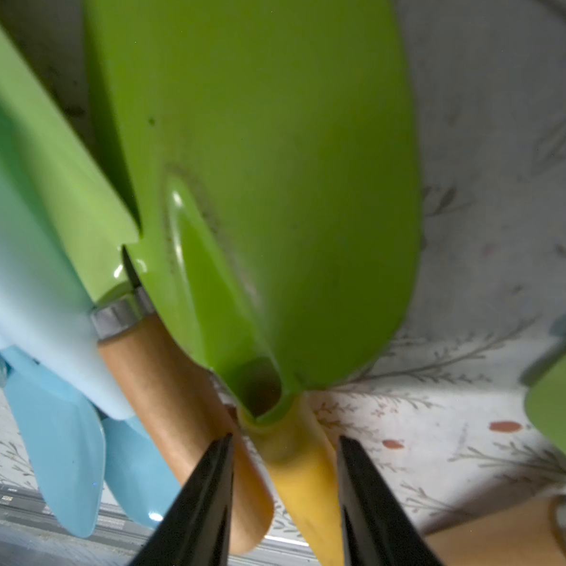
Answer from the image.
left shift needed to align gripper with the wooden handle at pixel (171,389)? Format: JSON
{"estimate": true}
